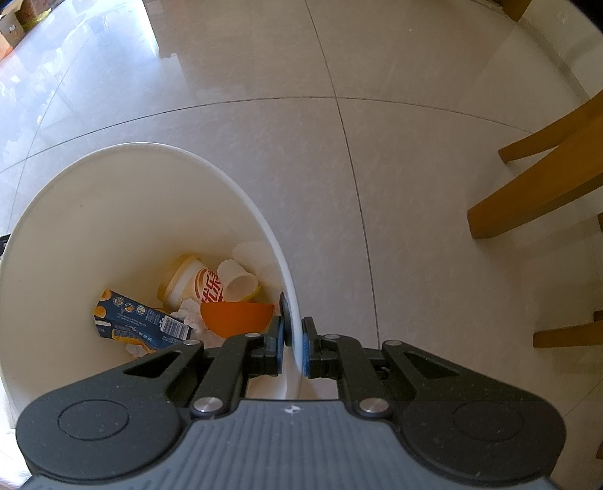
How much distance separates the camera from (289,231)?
513 mm

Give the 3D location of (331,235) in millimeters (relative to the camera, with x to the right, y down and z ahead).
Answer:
(44, -66, 516)

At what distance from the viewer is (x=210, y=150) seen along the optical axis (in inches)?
20.73

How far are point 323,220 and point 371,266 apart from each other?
0.126 m

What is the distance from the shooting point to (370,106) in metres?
0.615

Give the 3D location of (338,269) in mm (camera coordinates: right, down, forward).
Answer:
(56, -1, 505)

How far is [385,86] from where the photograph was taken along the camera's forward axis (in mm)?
639

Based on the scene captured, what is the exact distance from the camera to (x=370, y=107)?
0.614 meters

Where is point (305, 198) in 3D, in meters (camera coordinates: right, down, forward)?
(-0.004, -0.138, 0.526)

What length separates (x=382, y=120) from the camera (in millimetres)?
607

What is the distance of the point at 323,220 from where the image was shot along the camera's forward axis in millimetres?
520

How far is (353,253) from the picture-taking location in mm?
512

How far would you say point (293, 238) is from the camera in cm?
51.1
